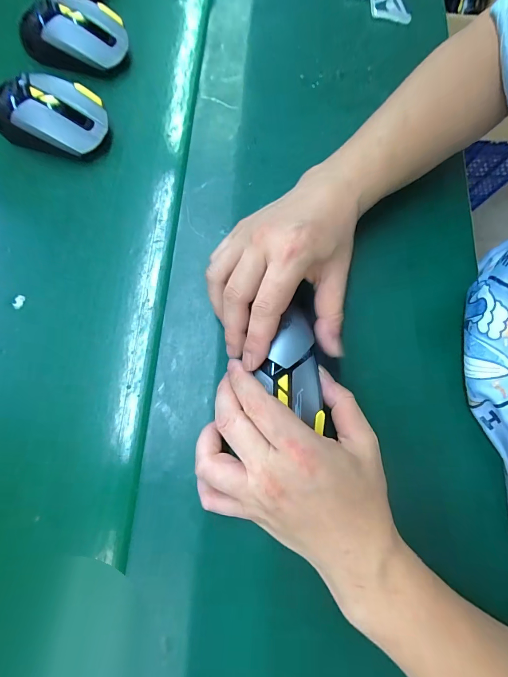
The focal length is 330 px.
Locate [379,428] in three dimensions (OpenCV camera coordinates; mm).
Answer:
(95, 69, 250)

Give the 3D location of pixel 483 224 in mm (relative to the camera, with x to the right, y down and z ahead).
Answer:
(802, -400, 1145)

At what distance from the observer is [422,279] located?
33.2 cm

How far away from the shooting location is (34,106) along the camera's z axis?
0.304 m

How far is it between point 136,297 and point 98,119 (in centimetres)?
18.9

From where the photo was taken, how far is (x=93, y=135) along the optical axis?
318 mm

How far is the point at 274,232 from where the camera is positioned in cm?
23.2

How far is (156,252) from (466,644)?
0.350m

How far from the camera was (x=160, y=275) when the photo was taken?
0.304 metres

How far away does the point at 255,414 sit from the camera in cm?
21.9

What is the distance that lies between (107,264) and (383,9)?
45.4 cm

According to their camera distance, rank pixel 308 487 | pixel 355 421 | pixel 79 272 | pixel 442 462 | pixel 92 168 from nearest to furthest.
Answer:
pixel 308 487, pixel 355 421, pixel 442 462, pixel 79 272, pixel 92 168

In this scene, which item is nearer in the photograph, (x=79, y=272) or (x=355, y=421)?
(x=355, y=421)

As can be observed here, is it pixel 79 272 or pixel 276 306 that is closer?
pixel 276 306

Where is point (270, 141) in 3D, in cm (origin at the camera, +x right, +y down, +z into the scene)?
(1.7, -20.7, 34.2)

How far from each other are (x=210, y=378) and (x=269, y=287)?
0.319 ft

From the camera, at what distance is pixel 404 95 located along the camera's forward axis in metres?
0.285

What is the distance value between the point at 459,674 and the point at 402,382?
0.180m

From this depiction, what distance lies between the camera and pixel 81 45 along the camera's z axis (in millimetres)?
341

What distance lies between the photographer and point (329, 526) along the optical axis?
204 millimetres

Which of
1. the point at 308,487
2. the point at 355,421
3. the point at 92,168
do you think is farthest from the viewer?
the point at 92,168

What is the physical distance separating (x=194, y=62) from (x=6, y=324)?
0.346 m

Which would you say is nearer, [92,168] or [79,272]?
[79,272]
